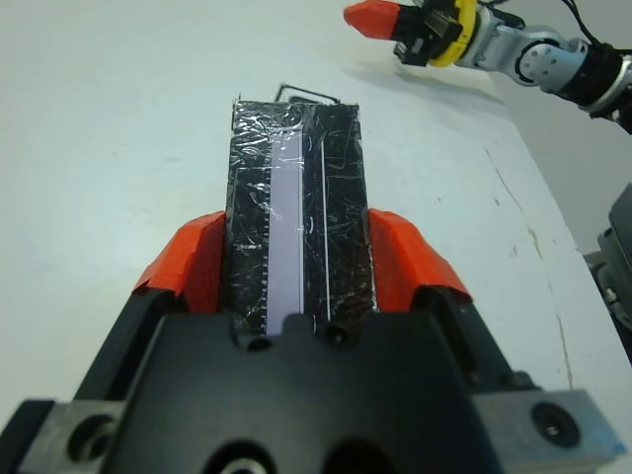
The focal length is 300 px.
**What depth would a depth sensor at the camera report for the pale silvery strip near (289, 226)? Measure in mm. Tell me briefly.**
Roughly 119 mm.

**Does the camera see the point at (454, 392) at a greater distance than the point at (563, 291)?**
No.

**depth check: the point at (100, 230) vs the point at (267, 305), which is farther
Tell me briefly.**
I think the point at (100, 230).

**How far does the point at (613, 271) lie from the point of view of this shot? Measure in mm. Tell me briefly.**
263 mm.

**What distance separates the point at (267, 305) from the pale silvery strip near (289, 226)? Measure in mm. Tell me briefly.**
That's roughly 33 mm.

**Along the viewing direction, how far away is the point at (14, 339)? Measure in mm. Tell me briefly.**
113 mm.

